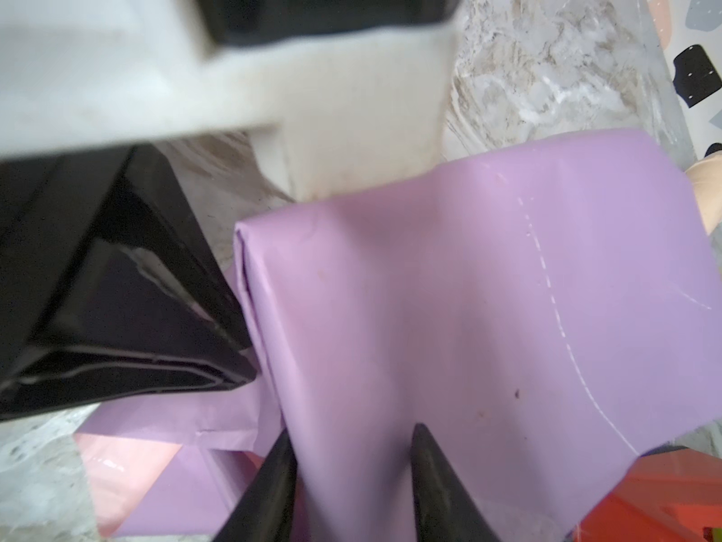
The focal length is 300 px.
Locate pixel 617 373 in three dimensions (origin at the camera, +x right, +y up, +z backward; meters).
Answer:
(0.106, -0.040, -0.128)

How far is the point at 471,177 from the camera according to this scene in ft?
0.351

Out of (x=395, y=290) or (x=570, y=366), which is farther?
(x=570, y=366)

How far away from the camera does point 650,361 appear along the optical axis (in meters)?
0.133

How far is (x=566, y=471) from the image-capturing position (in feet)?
0.378

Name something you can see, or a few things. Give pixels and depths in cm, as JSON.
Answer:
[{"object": "paper", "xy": [490, 305], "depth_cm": 10.8}]

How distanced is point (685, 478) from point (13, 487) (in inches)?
14.67

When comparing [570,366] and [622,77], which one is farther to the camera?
[622,77]

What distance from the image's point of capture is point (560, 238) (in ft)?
0.397

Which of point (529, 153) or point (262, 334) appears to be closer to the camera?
point (262, 334)

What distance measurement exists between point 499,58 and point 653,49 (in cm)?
23.6

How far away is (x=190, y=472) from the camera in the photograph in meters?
0.125

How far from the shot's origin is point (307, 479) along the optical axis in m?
0.079

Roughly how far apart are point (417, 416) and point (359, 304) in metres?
0.038

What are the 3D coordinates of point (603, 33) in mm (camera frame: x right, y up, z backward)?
(235, 216, -298)

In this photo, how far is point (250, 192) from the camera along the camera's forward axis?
0.157 m

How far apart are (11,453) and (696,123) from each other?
2.088ft

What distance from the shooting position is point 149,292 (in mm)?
70
